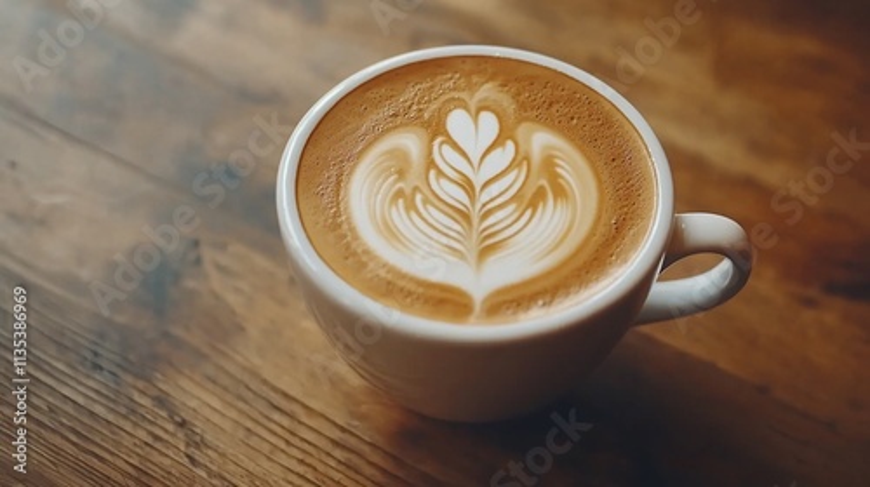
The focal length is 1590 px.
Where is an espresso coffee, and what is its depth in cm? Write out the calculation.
Location: (477, 188)
Opposite edges: (296, 185), (655, 195)
Span in pixels = sqrt((655 - 296)**2 + (195 - 185)**2) = 359 px
True span ~ 9.3 cm
Depth = focal length * true span / span in pixels = 1590 * 9.3 / 359 = 41.2 cm
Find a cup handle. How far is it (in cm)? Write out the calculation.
Location: (707, 280)
Opposite edges: (642, 324), (736, 223)
Span in pixels = sqrt((736 - 642)**2 + (324 - 223)**2) = 138 px
True span ~ 3.6 cm
Depth = focal length * true span / span in pixels = 1590 * 3.6 / 138 = 41.5 cm
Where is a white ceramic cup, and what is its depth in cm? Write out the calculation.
Location: (510, 345)
Opposite edges: (308, 306), (747, 275)
Span in pixels = sqrt((747 - 308)**2 + (306 - 275)**2) = 440 px
True span ~ 10.9 cm
Depth = focal length * true span / span in pixels = 1590 * 10.9 / 440 = 39.4 cm
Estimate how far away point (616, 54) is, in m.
0.523
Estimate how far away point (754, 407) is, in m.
0.435
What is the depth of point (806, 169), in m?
0.484
